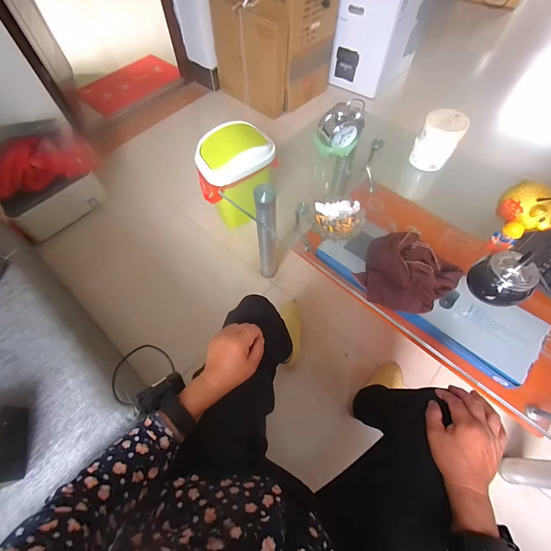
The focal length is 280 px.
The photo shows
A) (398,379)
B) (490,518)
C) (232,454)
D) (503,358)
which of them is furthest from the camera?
(398,379)

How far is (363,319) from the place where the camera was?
1004 mm

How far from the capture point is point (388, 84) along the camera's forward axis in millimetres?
2205

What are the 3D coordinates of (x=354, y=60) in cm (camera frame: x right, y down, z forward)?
(50.9, -140.5, 187.7)

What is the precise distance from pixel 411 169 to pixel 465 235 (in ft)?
0.849

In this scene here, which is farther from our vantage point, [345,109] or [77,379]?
[345,109]

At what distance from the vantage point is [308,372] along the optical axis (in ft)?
3.417

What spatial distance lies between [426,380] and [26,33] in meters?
2.689

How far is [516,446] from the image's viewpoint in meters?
0.879

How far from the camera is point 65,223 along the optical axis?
53.45 inches

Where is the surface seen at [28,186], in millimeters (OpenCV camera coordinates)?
(-1109, -398, 1203)

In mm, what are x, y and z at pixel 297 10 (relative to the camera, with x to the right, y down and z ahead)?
(107, -1347, 1441)

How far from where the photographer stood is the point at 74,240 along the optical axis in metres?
1.401

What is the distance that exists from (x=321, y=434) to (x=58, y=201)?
5.002 ft

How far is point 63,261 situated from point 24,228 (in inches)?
8.54

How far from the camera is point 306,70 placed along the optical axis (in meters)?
1.748

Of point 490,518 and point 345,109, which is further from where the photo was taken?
point 345,109

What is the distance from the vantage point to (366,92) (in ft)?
6.454

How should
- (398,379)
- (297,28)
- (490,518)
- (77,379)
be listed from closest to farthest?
(490,518), (77,379), (398,379), (297,28)

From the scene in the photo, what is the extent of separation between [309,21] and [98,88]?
63.39 inches

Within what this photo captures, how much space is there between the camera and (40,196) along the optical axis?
1245mm

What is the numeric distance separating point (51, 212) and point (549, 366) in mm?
1920

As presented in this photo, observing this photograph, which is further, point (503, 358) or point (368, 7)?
point (368, 7)
